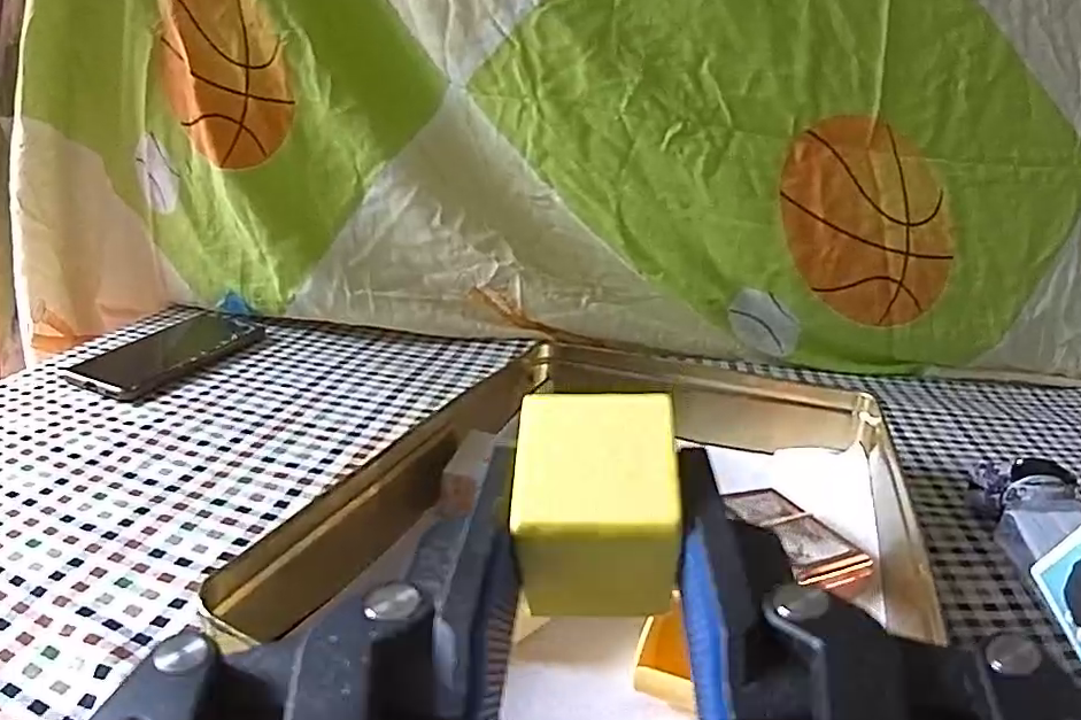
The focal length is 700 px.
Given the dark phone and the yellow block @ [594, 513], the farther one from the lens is the dark phone.
